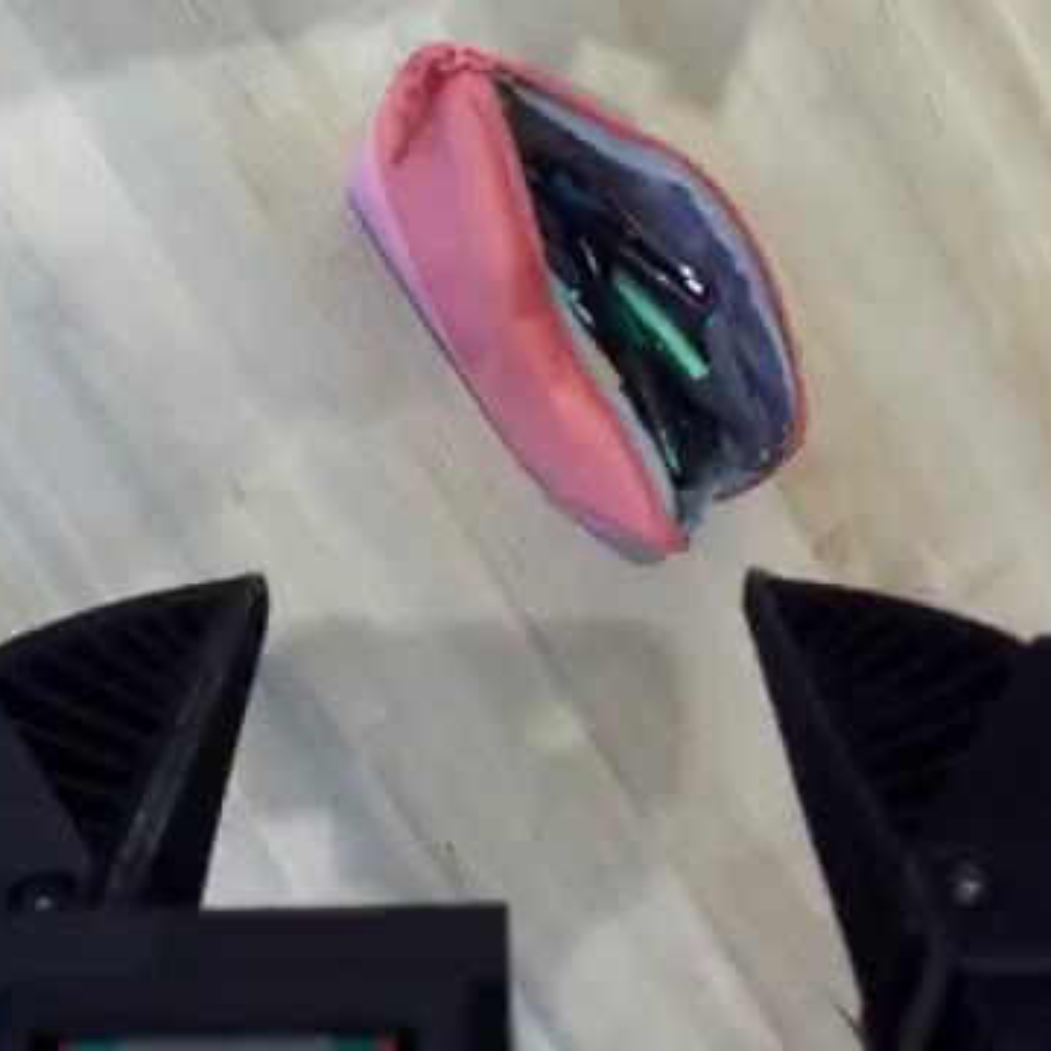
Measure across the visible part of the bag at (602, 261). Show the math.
True size ≈ 12.7 cm
Endpoints: (458, 369), (711, 180)
Apparent size = √((711 − 458)² + (369 − 180)²) = 316 px
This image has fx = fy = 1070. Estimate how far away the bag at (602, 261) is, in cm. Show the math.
Distance = focal length × true size ÷ apparent size = 1070 × 12.7 ÷ 316 = 43.0 cm
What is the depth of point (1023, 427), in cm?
52.4
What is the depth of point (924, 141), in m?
0.521
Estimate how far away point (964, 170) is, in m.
0.523
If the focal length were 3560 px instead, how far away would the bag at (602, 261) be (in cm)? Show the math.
Distance = focal length × true size ÷ apparent size = 3560 × 12.7 ÷ 316 = 143.1 cm
